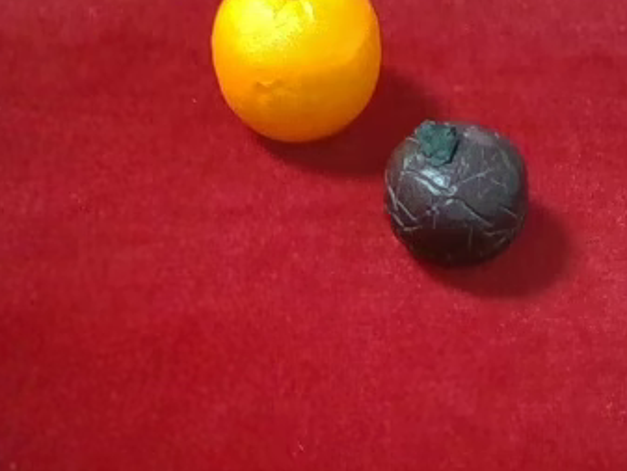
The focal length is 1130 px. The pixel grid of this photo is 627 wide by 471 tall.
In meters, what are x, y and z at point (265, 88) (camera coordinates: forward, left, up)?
(0.470, 0.020, 0.061)

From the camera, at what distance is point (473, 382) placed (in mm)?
436

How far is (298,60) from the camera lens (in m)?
0.462

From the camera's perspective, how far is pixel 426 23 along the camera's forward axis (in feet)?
1.854

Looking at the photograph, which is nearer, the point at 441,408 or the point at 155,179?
the point at 441,408

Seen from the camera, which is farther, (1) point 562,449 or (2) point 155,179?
(2) point 155,179

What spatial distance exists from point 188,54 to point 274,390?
191 mm

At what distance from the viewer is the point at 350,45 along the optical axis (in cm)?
46.8

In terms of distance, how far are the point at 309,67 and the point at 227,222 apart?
0.075m

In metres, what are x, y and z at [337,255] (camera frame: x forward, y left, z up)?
(0.474, -0.010, -0.009)

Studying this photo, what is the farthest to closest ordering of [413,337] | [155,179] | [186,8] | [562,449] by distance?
[186,8]
[155,179]
[413,337]
[562,449]

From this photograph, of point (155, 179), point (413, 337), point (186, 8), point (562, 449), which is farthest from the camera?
point (186, 8)

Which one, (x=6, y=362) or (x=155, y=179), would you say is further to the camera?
(x=155, y=179)

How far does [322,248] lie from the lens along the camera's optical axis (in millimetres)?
476

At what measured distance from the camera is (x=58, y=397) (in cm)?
43.3

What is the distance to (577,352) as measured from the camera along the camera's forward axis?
0.444 metres

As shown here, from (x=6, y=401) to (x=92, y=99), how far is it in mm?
158

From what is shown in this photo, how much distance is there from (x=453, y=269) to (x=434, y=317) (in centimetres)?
2.6

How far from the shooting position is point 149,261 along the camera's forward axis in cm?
47.2

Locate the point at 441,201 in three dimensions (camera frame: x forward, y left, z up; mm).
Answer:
(434, -49, 13)

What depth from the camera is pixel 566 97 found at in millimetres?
533

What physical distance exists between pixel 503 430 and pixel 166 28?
0.866ft

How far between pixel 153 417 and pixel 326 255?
98 mm
